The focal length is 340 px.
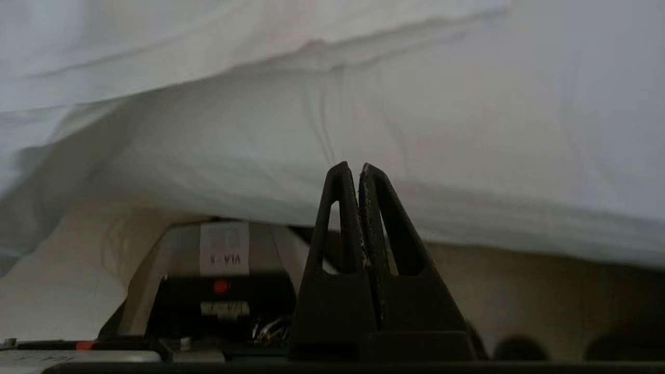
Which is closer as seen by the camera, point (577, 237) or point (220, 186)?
point (577, 237)

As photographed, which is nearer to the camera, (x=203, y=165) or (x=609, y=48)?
(x=609, y=48)

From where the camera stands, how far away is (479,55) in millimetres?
257

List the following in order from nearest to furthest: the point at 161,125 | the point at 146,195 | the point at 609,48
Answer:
1. the point at 609,48
2. the point at 161,125
3. the point at 146,195

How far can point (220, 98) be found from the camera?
1.027 feet

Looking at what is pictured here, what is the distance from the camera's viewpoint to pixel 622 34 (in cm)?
23.7

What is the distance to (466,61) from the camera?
0.850ft

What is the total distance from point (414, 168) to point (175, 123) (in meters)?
0.232

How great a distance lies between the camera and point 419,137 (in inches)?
10.46

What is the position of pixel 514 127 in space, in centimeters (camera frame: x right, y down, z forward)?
(13.4, -4.6, 25.0)

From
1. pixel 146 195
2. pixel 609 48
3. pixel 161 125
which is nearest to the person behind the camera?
pixel 609 48

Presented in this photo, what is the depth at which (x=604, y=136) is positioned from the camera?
238 mm

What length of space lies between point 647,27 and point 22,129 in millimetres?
399

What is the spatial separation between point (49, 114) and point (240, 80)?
0.511 feet

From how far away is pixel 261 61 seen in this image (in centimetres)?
22.7

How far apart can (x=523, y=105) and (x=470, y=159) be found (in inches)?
2.11

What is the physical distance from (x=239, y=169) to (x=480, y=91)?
226 mm

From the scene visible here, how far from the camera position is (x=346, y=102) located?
281mm

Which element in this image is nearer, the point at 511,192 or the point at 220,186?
the point at 511,192

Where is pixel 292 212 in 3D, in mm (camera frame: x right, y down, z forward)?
(-46, 26, 369)

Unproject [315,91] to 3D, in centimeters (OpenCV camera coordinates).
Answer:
(-1.7, -8.3, 28.9)

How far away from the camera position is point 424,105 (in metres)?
0.263

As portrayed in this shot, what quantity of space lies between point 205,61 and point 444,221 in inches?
8.82
